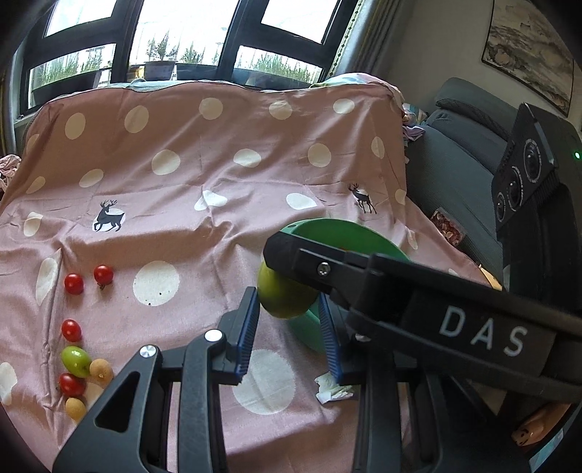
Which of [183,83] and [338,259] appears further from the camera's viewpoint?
[183,83]

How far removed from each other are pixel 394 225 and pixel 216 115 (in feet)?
1.83

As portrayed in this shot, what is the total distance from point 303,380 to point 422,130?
935 millimetres

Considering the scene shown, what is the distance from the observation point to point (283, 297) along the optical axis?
0.10 meters

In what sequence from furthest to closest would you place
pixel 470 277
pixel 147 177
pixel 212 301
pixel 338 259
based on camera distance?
pixel 470 277, pixel 147 177, pixel 212 301, pixel 338 259

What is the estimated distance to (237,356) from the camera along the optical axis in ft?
0.23

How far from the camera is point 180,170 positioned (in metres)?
0.42

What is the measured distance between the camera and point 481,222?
1.681 feet

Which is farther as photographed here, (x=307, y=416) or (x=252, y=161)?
(x=252, y=161)

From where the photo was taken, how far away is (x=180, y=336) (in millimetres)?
207

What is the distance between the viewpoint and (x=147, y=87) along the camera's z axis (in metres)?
0.39

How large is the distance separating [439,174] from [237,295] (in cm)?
74.7

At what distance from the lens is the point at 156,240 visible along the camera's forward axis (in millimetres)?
269

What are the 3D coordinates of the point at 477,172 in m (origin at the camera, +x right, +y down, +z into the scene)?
(0.671, -0.238, 0.570)

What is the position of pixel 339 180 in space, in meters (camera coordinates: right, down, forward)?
(0.126, -0.153, 0.570)

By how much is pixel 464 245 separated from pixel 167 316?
742mm

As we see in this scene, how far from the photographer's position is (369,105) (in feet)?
1.84
